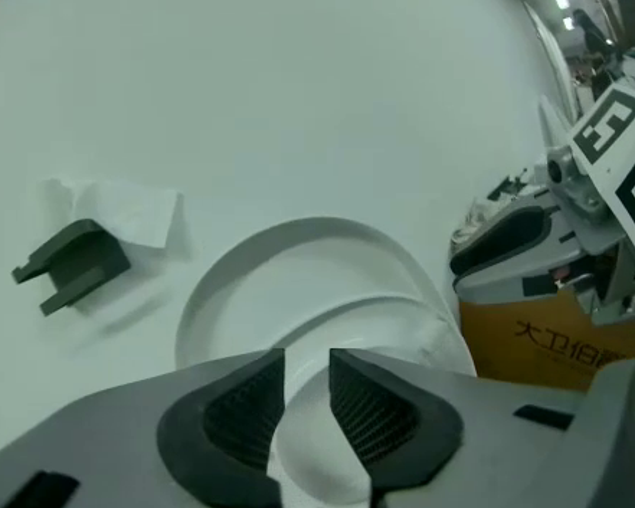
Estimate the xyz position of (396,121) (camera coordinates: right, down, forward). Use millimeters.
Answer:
(202, -330, 479)

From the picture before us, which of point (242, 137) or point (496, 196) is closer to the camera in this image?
point (242, 137)

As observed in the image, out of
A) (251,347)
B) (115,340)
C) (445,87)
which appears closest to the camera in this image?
(251,347)

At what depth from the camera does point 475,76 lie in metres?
0.608

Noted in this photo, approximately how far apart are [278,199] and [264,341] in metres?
0.254

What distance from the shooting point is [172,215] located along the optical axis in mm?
312

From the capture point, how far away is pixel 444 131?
557 mm

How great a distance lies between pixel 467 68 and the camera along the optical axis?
58.1 cm

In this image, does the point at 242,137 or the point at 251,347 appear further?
the point at 242,137

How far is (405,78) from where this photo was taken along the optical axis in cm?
47.1

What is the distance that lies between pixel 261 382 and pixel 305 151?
0.404 meters

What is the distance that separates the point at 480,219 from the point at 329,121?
0.547 meters

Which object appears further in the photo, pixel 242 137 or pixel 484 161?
pixel 484 161

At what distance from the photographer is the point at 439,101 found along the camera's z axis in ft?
1.755

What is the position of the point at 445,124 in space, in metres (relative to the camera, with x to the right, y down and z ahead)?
(0.398, -0.392, 0.555)

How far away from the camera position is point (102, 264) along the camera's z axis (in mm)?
258

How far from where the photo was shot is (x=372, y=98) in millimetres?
441

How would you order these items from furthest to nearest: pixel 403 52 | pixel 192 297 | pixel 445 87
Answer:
pixel 445 87, pixel 403 52, pixel 192 297

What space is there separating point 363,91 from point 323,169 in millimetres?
227

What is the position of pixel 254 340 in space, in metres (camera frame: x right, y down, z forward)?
(-0.077, 0.107, 0.252)

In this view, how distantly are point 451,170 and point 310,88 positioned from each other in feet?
1.585

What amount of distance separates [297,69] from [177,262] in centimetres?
44.5

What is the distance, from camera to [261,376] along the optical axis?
0.093 meters
